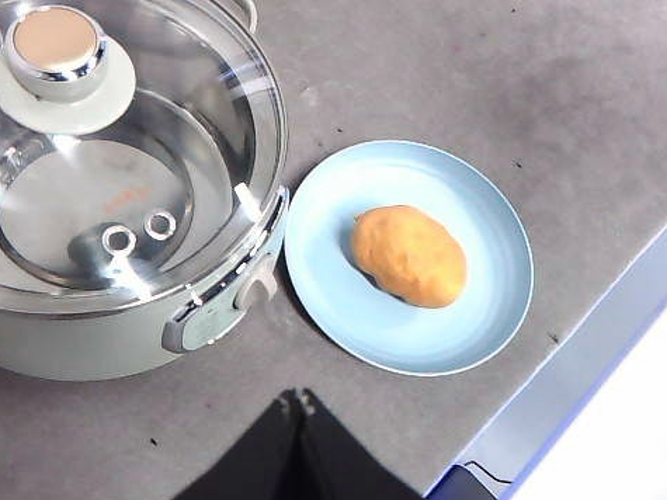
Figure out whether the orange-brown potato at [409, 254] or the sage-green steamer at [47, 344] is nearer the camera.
The sage-green steamer.
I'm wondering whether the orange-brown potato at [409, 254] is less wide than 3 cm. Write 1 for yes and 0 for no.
0
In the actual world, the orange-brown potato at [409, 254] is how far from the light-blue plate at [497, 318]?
About 9.3 cm.
